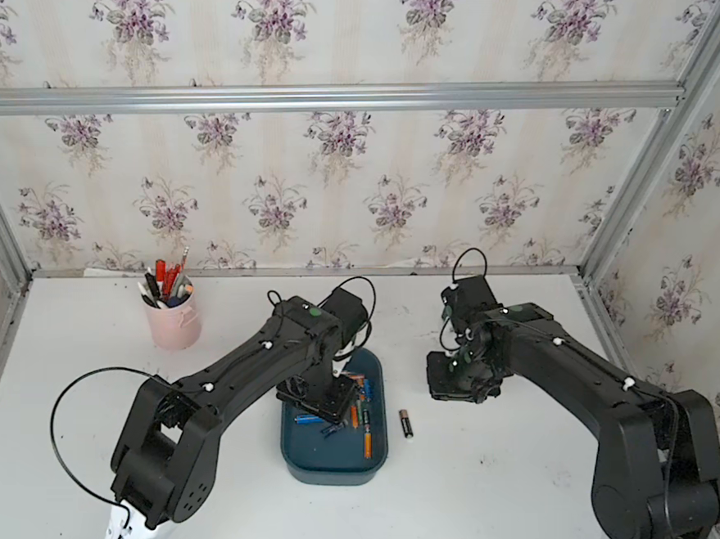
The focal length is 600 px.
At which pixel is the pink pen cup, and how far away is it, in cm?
(180, 325), 103.9 cm
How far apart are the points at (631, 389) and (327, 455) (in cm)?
51.0
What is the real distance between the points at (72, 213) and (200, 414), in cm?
74.2
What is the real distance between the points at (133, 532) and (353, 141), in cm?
75.8
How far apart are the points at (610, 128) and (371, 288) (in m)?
0.549
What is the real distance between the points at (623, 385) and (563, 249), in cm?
77.9
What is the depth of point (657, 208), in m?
1.078
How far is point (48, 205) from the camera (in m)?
1.142
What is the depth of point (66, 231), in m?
1.188
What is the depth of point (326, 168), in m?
1.102
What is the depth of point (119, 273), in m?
1.254
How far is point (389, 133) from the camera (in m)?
1.051
